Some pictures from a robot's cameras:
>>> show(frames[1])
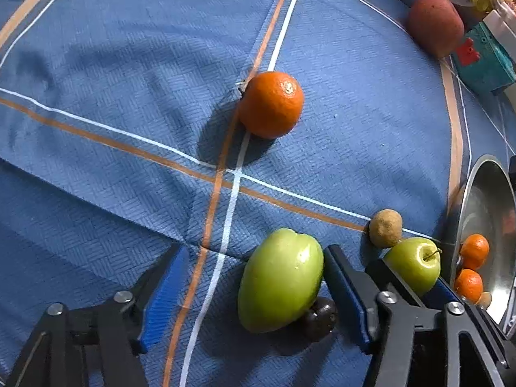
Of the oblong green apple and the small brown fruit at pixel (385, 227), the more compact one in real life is the small brown fruit.
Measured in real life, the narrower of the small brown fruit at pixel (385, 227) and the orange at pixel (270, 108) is the small brown fruit.
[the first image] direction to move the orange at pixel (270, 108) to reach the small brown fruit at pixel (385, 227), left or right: right
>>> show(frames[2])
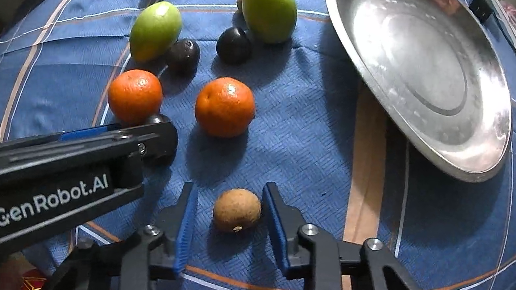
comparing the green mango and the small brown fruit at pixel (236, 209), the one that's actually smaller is the small brown fruit.
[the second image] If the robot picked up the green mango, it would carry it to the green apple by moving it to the right in the frame.
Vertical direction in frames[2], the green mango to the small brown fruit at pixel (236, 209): down.
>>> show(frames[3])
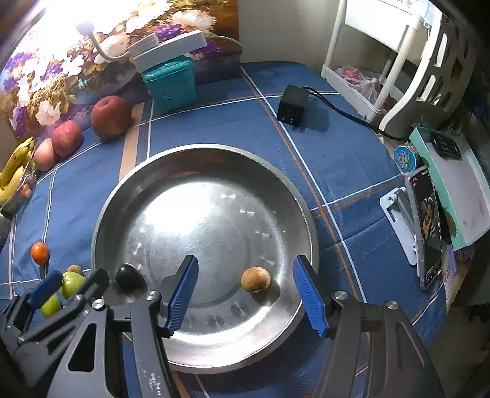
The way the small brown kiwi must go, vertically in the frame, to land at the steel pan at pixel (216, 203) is up.
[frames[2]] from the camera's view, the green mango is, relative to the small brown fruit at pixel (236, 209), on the left.
